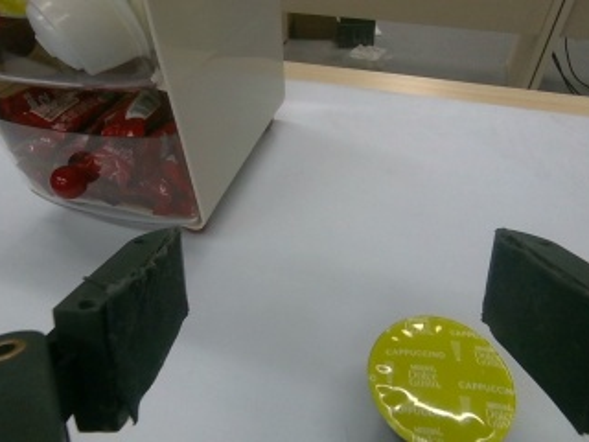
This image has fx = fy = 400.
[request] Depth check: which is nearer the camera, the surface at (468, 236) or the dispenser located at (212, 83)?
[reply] The dispenser located at (212, 83)
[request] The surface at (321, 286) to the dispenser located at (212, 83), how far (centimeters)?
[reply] 12.3 centimeters
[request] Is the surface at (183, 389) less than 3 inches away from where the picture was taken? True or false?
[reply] False
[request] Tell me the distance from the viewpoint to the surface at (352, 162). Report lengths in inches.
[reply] 11.9 inches
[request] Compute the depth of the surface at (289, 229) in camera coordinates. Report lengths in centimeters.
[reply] 25.4 centimeters
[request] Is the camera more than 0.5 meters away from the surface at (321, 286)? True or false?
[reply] False
